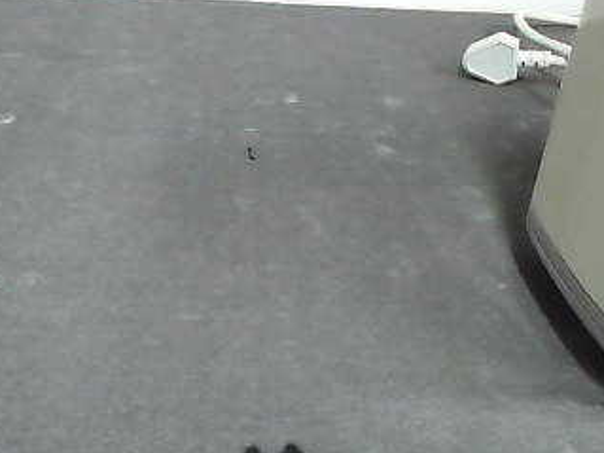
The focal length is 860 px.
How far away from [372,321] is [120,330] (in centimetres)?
10.2

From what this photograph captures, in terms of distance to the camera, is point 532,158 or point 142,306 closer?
point 142,306

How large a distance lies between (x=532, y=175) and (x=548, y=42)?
0.160 meters

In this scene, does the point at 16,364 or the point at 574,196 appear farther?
the point at 574,196

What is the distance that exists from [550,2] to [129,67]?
38.5cm

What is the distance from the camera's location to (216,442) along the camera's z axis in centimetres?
28.7

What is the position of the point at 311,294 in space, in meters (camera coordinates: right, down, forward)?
(0.004, 0.029, 0.367)

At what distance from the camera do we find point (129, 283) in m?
0.362

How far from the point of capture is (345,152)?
490mm

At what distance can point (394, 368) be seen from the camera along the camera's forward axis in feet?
1.078

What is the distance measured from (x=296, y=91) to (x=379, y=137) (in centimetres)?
8.0

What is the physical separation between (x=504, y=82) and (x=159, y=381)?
1.266 ft

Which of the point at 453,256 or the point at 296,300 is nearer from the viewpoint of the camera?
the point at 296,300

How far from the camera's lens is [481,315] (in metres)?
0.363

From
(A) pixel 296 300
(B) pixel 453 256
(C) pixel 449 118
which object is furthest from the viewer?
(C) pixel 449 118

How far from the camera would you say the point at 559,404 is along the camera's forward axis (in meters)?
0.319

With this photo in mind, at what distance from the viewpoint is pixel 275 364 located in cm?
32.4

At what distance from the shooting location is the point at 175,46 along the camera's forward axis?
620mm

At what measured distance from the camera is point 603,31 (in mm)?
327

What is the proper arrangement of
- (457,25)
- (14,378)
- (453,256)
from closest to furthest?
1. (14,378)
2. (453,256)
3. (457,25)

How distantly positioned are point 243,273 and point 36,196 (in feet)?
0.389

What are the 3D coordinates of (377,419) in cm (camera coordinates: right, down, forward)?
(2.7, 6.9, 30.3)

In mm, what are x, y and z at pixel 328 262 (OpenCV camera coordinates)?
(12, 16, 389)
